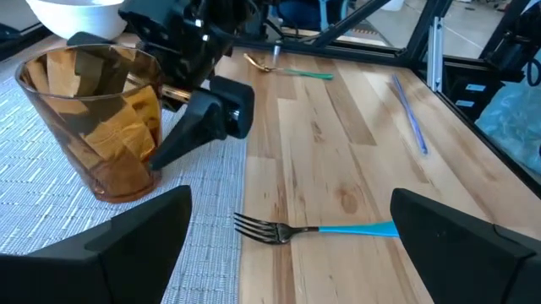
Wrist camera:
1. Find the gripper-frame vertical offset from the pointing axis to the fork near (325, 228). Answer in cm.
down: 9.5 cm
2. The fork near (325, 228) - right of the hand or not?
yes
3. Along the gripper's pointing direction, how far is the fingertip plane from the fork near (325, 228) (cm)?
around 11.8 cm
